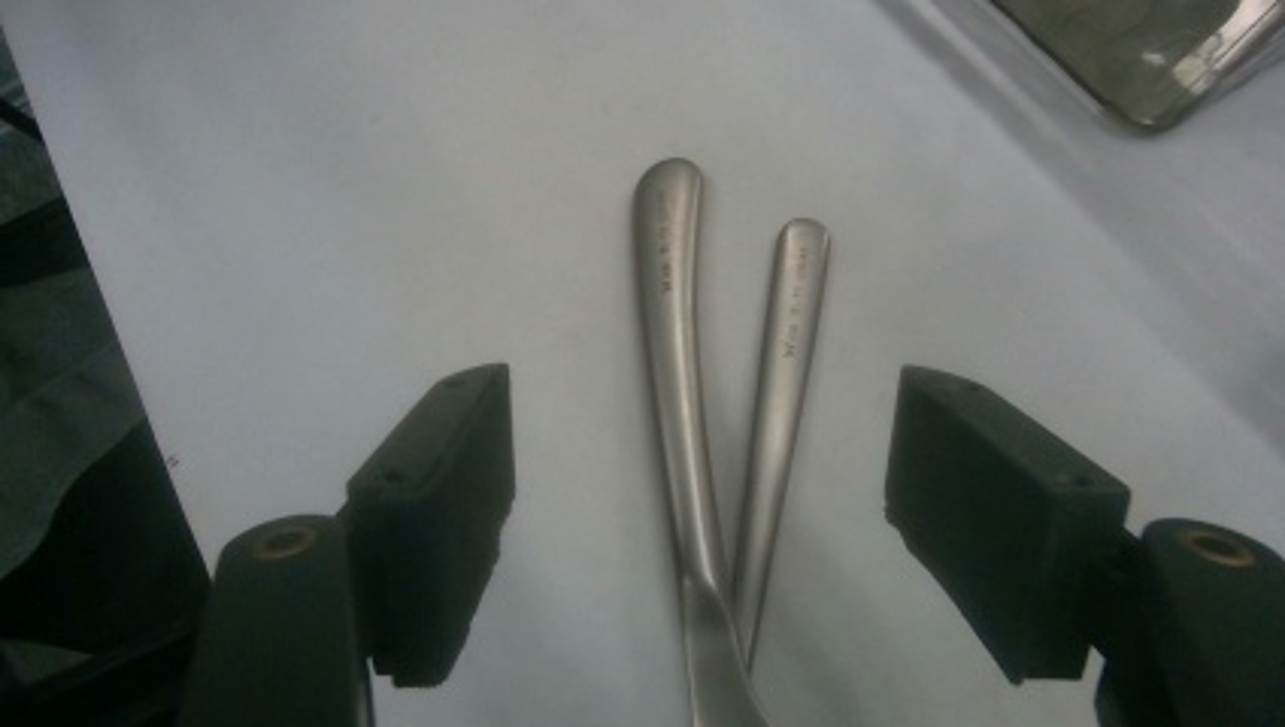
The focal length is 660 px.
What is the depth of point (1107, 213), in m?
0.16
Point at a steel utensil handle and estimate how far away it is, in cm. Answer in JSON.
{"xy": [804, 237], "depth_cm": 16.6}
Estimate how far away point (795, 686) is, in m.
0.14
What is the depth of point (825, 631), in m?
0.14
